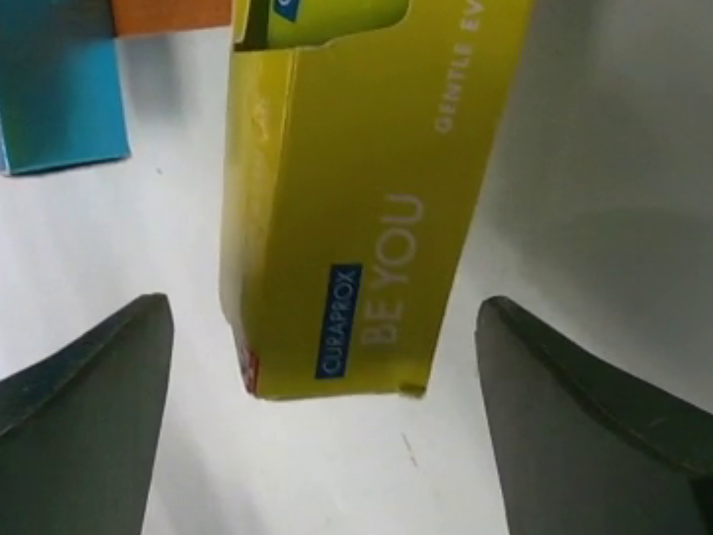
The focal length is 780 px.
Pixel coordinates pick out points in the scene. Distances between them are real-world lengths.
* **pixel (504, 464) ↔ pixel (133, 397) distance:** 0.061 metres.
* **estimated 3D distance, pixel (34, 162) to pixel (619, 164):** 0.161 metres.
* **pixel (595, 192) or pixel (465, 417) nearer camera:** Pixel (595, 192).
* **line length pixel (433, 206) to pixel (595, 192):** 0.035 metres.
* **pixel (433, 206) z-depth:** 0.121 metres.
